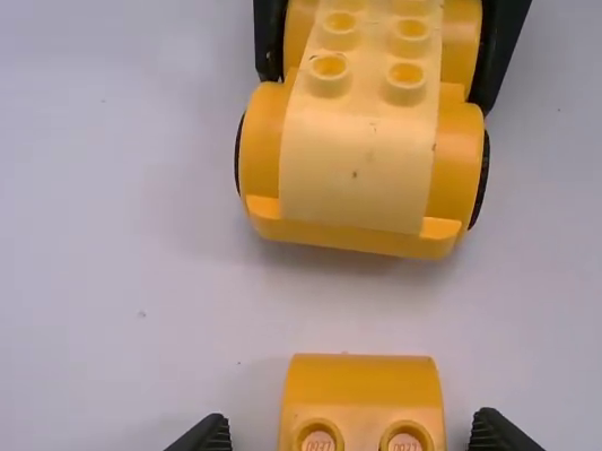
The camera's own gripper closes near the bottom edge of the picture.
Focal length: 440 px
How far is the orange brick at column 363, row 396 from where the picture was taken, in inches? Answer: 3.3
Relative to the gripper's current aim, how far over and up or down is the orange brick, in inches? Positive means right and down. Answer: (0.1, -0.6)
